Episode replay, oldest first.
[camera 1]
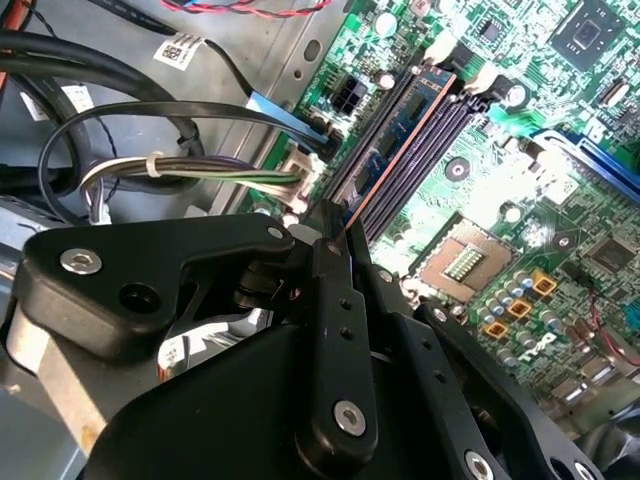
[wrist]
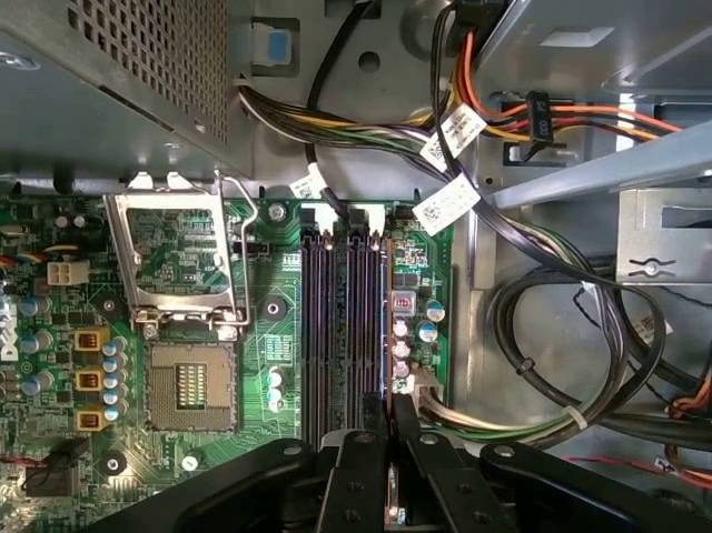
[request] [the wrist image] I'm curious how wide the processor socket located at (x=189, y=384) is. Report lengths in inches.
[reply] 1.6 inches
